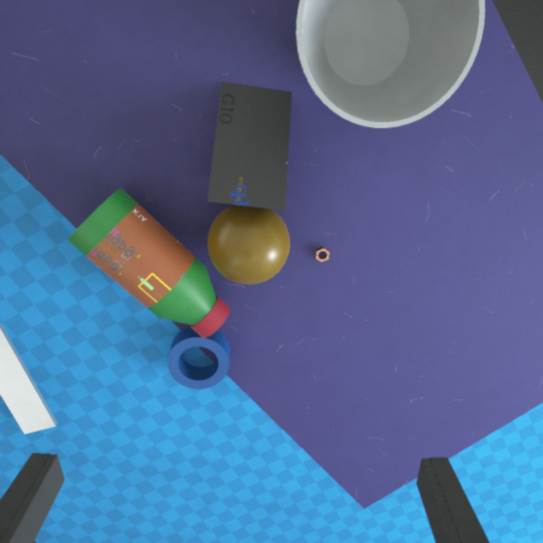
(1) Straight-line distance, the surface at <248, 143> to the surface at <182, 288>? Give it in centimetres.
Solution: 10cm
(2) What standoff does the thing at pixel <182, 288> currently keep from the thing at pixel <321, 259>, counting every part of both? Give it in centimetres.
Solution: 8cm
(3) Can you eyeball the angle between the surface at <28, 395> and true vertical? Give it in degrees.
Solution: 90°
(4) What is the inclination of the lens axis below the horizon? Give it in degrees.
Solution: 68°
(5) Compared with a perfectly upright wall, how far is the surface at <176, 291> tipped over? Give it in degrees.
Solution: 72°
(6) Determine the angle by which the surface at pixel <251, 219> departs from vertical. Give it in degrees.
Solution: 38°
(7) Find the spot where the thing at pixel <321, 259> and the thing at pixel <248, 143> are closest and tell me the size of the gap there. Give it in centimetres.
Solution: 5cm
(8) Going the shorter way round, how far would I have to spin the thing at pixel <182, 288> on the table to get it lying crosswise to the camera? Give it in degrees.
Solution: 48°
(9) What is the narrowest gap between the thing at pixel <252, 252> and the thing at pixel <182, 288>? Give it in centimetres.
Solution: 1cm
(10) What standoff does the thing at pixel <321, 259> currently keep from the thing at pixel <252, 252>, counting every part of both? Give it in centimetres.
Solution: 3cm
